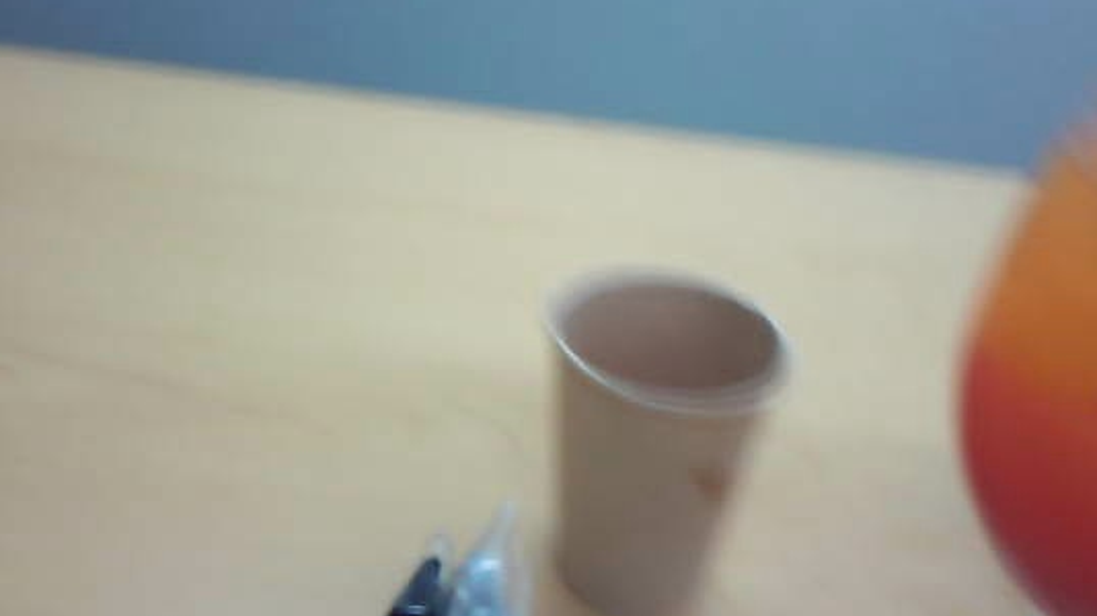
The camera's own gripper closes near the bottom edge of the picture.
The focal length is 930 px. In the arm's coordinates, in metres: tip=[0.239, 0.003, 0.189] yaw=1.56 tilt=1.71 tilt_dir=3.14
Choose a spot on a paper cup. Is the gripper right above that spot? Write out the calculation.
Paper cup: at (664, 440)
Spot straight below the gripper: below the picture
Gap right in the picture ≈ 0.049 m
Gap up in the picture ≈ 0.147 m
Picture right, in the arm's axes = (cos(yaw), sin(yaw)) = (cos(1.56), sin(1.56)) = (0.011, 1.000)
Picture up, in the arm's axes = (-sin(yaw), cos(yaw)) = (-1.000, 0.011)
Move = gap right · picture right + gap up · picture up = 0.049 · (0.011, 1.000) + 0.147 · (-1.000, 0.011) = (-0.146, 0.051) m
New position = tip + move = (0.239, 0.003) + (-0.146, 0.051) = (0.093, 0.054) m
Length of the move = √((-0.146)² + 0.051²) = 0.155 m
Lined up (within 0.02 m)? 0.155 ≥ 0.02, so no
